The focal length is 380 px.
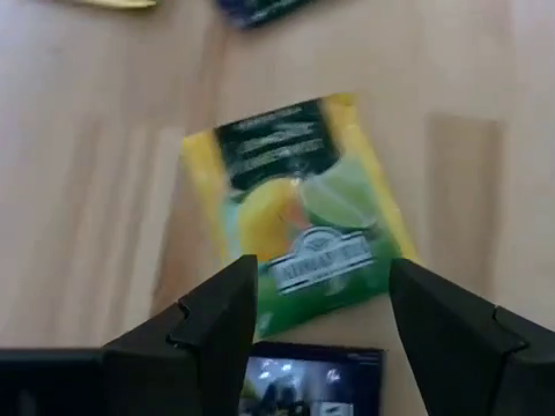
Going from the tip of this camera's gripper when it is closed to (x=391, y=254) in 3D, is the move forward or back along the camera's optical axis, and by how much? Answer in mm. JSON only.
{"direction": "forward", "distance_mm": 20}

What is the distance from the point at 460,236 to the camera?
0.443 ft

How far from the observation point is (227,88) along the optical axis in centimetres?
15.2

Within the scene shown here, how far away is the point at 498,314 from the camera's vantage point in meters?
0.068

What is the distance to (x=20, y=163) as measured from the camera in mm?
140

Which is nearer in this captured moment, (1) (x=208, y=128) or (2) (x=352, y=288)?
(2) (x=352, y=288)

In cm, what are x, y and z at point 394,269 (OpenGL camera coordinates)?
(3.2, -1.7, -10.0)

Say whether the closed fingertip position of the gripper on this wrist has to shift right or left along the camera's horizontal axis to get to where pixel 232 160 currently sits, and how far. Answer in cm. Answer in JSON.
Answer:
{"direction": "left", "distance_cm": 3.2}

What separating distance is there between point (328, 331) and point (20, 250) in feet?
0.354

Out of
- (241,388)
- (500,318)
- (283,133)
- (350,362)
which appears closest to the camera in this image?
(500,318)

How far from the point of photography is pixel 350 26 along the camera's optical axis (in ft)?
0.534

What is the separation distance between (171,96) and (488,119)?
0.424 ft

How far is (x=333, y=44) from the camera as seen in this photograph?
0.159 meters

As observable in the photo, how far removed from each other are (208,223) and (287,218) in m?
0.028

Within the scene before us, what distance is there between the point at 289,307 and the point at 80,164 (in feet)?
0.302

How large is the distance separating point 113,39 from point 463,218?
0.514ft

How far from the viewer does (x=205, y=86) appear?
0.152 meters

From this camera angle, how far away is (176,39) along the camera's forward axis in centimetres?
15.8

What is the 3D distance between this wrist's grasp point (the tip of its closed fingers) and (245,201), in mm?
43

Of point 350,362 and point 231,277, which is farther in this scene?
point 350,362

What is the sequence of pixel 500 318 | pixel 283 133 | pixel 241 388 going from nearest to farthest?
pixel 500 318
pixel 241 388
pixel 283 133

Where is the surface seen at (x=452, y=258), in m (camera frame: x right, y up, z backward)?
(0.064, -0.018, -0.132)

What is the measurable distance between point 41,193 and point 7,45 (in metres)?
0.067

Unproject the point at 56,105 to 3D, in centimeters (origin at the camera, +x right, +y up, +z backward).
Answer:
(-8.5, 3.9, -14.8)

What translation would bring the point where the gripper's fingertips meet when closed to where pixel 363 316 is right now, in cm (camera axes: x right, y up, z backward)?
(1.3, -1.7, -1.7)

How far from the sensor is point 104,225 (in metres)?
0.134

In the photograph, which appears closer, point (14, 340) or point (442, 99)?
point (14, 340)
